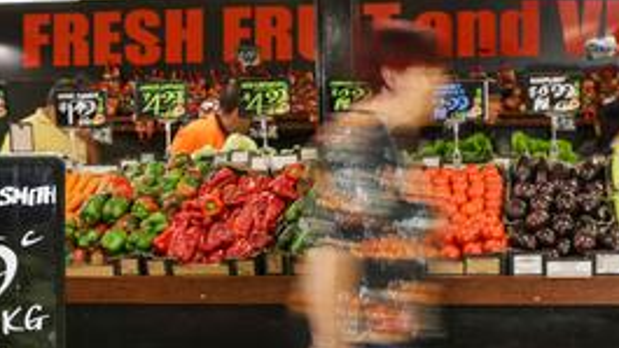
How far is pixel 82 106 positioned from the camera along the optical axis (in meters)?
5.46

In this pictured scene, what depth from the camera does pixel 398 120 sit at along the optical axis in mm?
2796

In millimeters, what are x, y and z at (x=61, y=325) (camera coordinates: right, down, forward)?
(-376, 235, 1456)

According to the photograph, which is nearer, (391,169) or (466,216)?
(391,169)

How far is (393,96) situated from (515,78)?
5.09 meters

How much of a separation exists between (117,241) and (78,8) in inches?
225

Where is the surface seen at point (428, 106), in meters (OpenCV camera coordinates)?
(0.39, -0.22, 2.89)

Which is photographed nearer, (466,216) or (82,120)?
(466,216)

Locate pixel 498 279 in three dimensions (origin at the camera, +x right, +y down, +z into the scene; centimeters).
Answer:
(73, 41, 341)

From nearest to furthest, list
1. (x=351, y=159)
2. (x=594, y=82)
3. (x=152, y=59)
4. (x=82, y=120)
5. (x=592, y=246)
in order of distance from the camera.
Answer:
(x=351, y=159) < (x=592, y=246) < (x=82, y=120) < (x=594, y=82) < (x=152, y=59)

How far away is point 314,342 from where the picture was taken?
8.87ft

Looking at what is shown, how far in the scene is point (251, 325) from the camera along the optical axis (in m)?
3.80

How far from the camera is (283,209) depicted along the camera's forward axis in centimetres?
408

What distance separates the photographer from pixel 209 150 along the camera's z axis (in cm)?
504

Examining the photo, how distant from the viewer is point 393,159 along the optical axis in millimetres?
2663

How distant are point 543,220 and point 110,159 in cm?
603

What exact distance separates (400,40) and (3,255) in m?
1.66

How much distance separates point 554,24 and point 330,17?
385 cm

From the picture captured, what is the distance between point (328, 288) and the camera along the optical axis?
2647 millimetres

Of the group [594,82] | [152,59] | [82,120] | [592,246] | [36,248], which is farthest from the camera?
[152,59]

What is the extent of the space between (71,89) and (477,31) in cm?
397

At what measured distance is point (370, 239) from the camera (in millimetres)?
2648

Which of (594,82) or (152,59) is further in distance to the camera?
(152,59)
